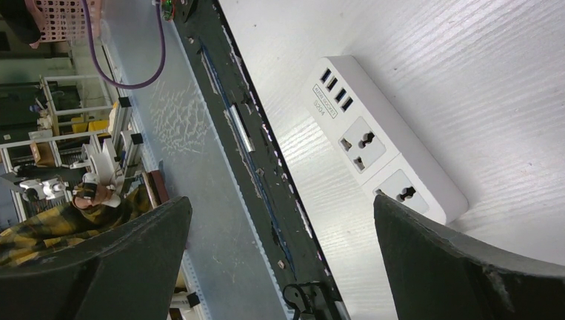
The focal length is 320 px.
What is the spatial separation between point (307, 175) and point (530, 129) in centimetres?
20.6

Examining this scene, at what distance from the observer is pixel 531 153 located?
188mm

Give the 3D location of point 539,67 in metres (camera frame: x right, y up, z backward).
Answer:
(0.143, 0.052, -0.177)

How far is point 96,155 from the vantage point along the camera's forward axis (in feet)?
3.326

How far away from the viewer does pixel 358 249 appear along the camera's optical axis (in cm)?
31.5

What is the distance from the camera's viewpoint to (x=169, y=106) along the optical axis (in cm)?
62.2

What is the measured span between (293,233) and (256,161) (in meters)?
0.105

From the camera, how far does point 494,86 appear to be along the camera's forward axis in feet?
0.641

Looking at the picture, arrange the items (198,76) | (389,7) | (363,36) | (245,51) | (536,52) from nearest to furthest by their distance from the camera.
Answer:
(536,52), (389,7), (363,36), (245,51), (198,76)

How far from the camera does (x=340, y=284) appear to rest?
1.139 feet

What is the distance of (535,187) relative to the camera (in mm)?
189

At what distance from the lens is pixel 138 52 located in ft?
2.295

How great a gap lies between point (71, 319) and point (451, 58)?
236 millimetres

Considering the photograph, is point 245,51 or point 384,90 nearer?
point 384,90

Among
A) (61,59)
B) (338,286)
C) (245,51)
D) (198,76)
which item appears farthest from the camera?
(61,59)

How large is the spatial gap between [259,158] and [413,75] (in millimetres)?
232

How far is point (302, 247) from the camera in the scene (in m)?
0.385

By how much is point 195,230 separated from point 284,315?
289 mm

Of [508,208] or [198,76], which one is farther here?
[198,76]

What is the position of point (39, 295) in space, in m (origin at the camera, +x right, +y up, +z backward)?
(-0.045, -0.025, -0.058)

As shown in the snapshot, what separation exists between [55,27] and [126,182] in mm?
465

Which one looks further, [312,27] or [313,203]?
[313,203]

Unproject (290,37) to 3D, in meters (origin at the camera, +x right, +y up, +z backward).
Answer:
(0.008, 0.124, -0.325)
